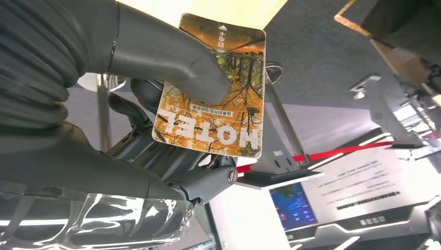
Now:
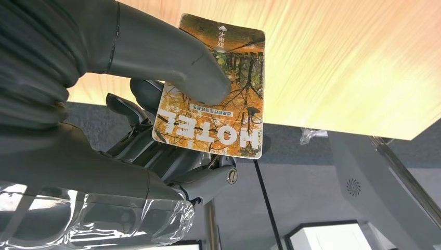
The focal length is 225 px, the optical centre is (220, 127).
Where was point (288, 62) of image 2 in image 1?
out of view
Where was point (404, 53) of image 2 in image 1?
out of view
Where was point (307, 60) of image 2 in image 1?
out of view
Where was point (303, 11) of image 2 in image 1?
out of view
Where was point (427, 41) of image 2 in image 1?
out of view
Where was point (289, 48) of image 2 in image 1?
out of view
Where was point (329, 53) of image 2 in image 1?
out of view
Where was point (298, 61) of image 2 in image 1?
out of view
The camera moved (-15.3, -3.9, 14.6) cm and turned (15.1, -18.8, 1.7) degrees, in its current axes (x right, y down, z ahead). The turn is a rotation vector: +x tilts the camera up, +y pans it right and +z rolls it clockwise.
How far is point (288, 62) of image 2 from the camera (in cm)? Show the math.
Match in image 1: out of view, so can't triangulate
Depth by eye: about 28.1 cm
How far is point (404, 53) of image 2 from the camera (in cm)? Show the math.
Match in image 1: out of view, so can't triangulate
Depth by eye: about 29.7 cm
